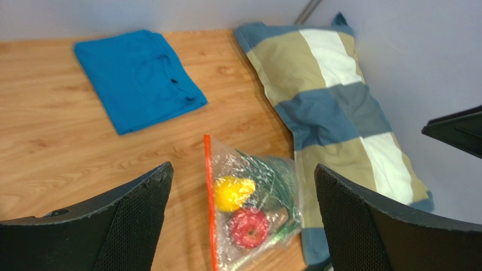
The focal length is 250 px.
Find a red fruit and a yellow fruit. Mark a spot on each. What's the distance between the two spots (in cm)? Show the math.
Red fruit: pixel (248, 222), depth: about 46.1 cm
Yellow fruit: pixel (235, 188), depth: about 46.0 cm
Gap in the image plane: about 6.9 cm
Depth gap = 46.1 - 46.0 = 0.1 cm
Total distance = sqrt(gap in the image plane^2 + depth gap^2) = sqrt(6.9^2 + 0.1^2) = 6.9 cm
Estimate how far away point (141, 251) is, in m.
0.10
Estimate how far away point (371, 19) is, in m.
0.75
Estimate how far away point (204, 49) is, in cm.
70.9
